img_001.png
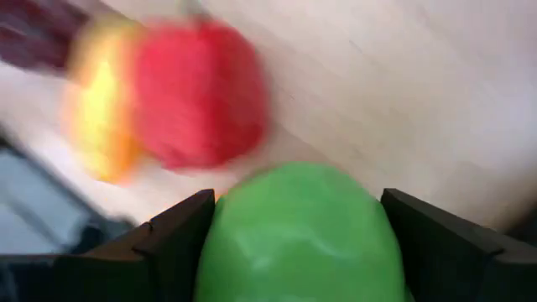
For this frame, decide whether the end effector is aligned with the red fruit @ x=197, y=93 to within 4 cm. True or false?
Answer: false
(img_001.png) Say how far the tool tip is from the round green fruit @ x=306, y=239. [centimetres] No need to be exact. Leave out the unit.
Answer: 4
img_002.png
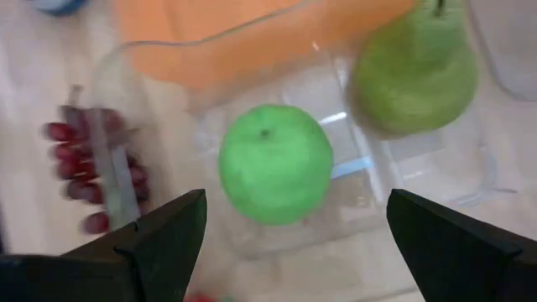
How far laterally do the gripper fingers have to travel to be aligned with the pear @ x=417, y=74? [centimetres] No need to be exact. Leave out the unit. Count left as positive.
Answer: -8
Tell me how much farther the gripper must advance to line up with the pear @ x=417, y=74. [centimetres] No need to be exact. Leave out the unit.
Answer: 8
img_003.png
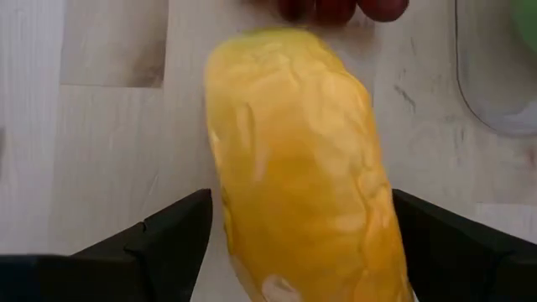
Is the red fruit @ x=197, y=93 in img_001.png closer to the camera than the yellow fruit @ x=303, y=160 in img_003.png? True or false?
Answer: false
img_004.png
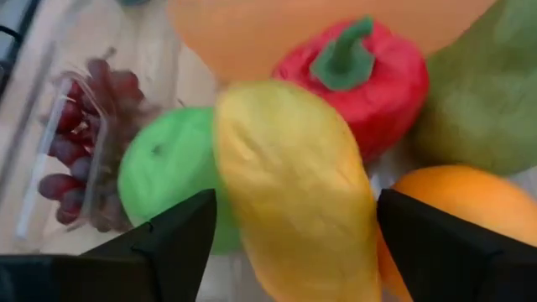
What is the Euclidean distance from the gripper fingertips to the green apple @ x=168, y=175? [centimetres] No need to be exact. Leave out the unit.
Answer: 5
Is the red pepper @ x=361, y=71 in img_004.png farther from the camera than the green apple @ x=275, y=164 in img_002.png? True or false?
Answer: false
